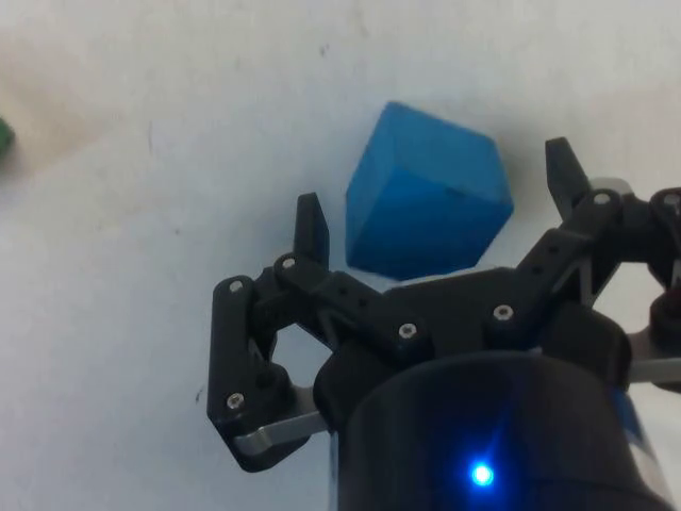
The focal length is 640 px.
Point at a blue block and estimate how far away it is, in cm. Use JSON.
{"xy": [429, 199], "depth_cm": 23.0}
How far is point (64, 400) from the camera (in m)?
0.390
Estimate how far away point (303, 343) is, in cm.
35.6
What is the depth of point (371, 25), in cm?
24.1
